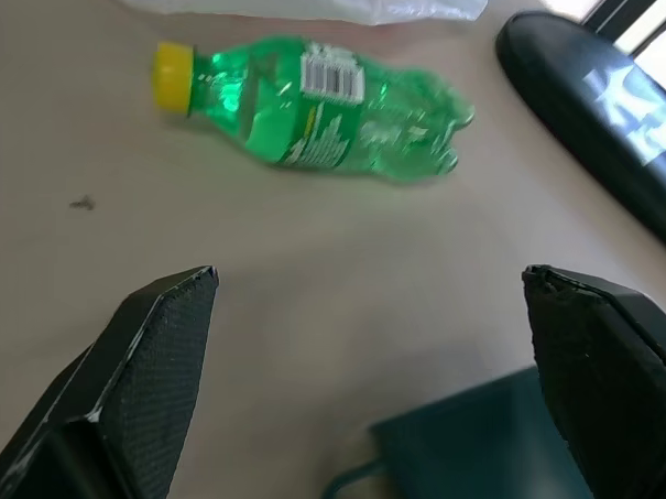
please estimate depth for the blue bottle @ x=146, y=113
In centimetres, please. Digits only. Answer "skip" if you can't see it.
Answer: skip
Could you check which is nearer to the camera, the green bottle @ x=321, y=108 or the point at x=539, y=179? Answer "skip" if you can't see it.
Answer: green bottle @ x=321, y=108
